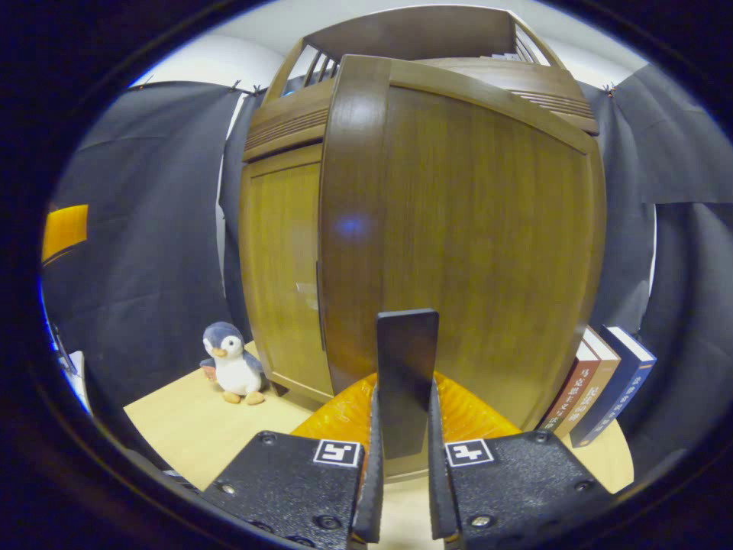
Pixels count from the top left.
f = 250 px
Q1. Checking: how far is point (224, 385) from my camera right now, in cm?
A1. From where the picture was taken, point (224, 385) is about 49.4 centimeters away.

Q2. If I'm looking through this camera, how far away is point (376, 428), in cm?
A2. Looking through the camera, point (376, 428) is about 8.3 centimeters away.

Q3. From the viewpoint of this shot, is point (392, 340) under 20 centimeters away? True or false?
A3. True

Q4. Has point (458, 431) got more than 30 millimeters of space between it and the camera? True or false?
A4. True

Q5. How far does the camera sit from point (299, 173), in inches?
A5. Point (299, 173) appears at a camera distance of 12.5 inches.

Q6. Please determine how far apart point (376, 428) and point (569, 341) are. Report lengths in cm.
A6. In the real scene, point (376, 428) and point (569, 341) are separated by 24.8 centimeters, point to point.

